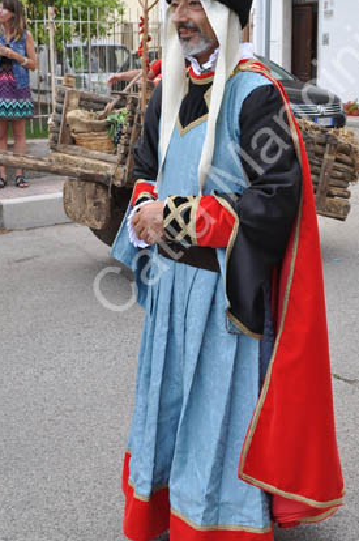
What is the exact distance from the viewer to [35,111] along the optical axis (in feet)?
33.7

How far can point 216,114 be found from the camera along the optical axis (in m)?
2.28

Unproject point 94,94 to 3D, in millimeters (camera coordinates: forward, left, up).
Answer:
(6008, 655, 1351)

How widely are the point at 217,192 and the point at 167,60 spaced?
48cm

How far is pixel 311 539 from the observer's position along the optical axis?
2822mm

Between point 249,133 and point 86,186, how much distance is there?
3298 mm

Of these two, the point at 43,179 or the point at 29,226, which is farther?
the point at 43,179

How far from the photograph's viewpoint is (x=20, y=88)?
26.9ft

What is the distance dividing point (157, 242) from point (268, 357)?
48 cm

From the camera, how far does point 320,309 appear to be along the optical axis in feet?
7.66

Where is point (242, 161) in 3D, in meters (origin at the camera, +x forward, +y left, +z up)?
(2.33, -0.19, 0.33)

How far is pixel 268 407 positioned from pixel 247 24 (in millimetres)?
1160

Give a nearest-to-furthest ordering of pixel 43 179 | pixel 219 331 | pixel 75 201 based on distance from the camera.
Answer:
1. pixel 219 331
2. pixel 75 201
3. pixel 43 179

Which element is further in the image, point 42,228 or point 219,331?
point 42,228

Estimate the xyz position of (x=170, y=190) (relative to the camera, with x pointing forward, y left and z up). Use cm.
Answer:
(249, 3, 26)

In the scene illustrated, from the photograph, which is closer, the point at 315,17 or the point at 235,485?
the point at 235,485

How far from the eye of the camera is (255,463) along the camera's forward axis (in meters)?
2.34

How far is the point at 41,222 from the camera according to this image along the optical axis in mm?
7441

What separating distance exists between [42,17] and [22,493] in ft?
28.0

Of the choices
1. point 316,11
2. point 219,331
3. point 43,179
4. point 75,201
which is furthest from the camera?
point 316,11

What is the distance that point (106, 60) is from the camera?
34.8 feet

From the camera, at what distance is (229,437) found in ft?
7.87

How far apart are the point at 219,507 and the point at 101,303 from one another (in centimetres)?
299
